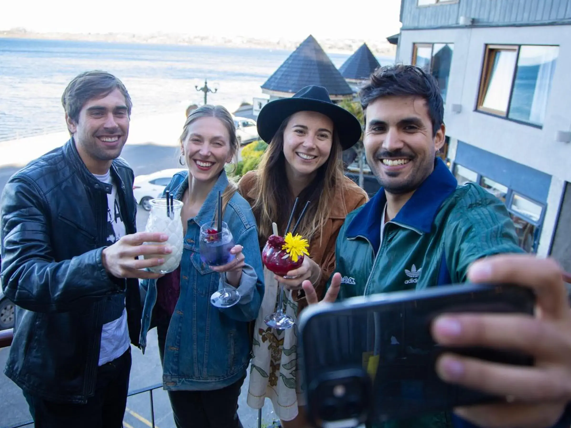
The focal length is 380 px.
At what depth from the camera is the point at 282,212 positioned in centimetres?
268

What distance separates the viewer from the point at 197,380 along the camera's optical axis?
85.6 inches

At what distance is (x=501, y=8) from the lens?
8.88 m

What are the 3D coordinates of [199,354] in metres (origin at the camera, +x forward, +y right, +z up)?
(2.16, -0.48, -0.78)

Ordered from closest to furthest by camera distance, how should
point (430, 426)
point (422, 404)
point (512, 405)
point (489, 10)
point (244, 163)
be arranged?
point (512, 405) < point (422, 404) < point (430, 426) < point (489, 10) < point (244, 163)

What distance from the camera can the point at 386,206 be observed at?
6.48ft

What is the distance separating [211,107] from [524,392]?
2.19m

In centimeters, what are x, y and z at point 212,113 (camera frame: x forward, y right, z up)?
(239, -46, 63)

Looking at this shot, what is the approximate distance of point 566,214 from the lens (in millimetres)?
7887

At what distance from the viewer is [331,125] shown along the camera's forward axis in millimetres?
2634

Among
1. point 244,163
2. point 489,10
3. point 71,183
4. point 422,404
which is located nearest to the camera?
point 422,404

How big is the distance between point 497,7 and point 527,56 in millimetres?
1547

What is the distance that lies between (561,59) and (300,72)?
8838mm

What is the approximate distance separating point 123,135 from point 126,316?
1.09m

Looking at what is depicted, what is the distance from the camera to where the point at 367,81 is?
6.39 feet

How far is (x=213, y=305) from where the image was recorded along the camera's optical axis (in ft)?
7.00

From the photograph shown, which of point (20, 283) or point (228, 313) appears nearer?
point (20, 283)

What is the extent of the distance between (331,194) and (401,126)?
0.87 m

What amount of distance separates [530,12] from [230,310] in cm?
965

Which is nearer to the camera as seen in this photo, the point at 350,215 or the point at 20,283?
the point at 20,283

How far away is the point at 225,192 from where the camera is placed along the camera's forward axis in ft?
7.57

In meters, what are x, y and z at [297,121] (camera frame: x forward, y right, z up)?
(2.61, 0.08, 0.63)

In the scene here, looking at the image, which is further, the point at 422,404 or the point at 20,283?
the point at 20,283
